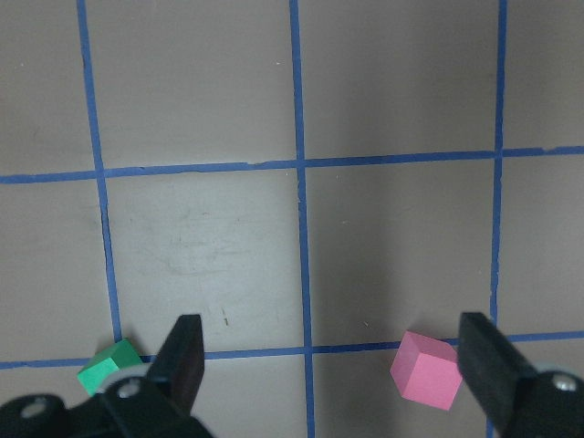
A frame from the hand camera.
Query: Knock the pink cube at [426, 376] into the green cube at [120, 356]: which way does the green cube at [120, 356] go on camera, right or left?
A: right
B: left
Result: B
Query: In the camera image, the pink cube at [426, 376] is absent from which side of the green cube at [120, 356]: right or left?
A: right
B: left
Result: B
